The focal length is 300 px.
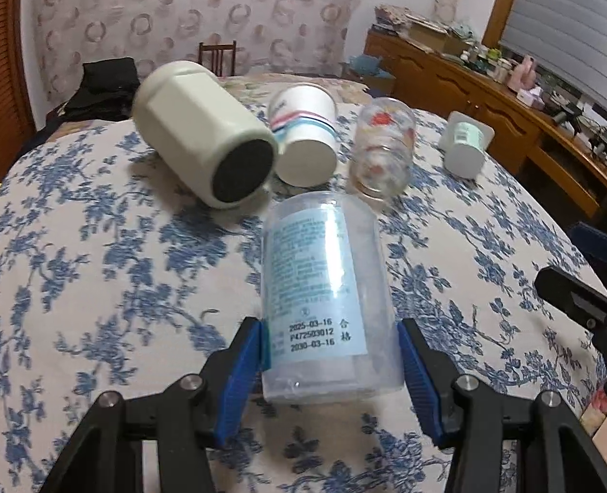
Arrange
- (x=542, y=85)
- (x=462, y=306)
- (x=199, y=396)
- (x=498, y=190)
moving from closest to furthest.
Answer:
(x=199, y=396) < (x=462, y=306) < (x=498, y=190) < (x=542, y=85)

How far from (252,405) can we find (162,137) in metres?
0.19

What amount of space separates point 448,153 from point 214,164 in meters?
0.26

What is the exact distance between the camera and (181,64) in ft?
0.70

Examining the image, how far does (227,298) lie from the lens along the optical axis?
173mm

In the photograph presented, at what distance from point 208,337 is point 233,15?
203.2cm

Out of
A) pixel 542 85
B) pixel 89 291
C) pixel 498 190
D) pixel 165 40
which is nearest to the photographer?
pixel 89 291

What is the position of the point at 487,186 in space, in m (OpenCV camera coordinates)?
(0.225, -0.075, 0.310)

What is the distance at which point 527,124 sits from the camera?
0.93m

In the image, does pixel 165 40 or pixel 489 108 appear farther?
pixel 165 40

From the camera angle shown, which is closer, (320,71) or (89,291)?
(89,291)

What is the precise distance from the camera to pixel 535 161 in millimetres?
946

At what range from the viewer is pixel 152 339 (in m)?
0.15

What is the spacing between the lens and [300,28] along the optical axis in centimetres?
161.8

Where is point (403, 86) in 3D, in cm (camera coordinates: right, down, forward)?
(61.2, -102.1, 161.4)

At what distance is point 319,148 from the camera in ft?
0.72

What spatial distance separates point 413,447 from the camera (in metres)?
0.12

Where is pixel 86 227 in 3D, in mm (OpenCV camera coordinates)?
(-176, -15, 192)

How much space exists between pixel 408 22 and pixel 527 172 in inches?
49.35

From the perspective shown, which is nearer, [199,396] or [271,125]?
[199,396]

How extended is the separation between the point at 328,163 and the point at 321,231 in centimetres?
14.0

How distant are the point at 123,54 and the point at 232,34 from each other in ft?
2.39

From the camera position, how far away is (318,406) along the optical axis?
136mm
